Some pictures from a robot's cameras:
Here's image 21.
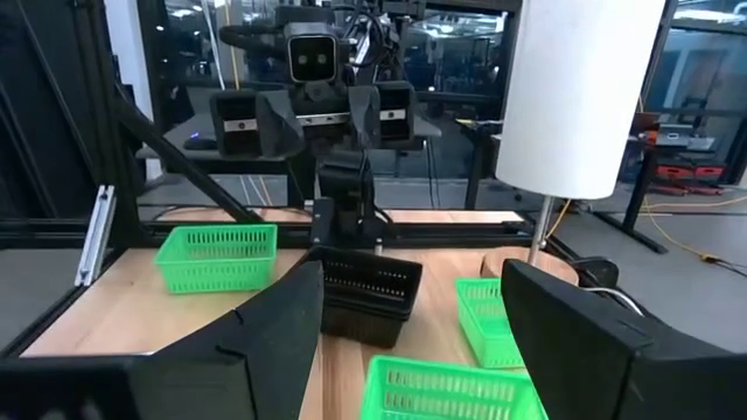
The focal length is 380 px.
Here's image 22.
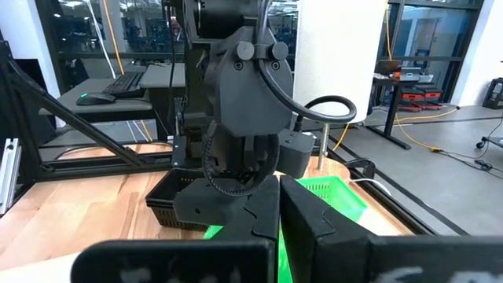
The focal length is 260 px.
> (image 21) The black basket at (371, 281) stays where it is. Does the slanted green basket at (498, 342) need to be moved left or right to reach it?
left
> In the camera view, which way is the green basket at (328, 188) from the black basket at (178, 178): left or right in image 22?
right
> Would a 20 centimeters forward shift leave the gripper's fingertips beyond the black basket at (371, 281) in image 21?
nope
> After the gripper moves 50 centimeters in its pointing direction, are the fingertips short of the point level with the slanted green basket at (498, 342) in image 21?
nope
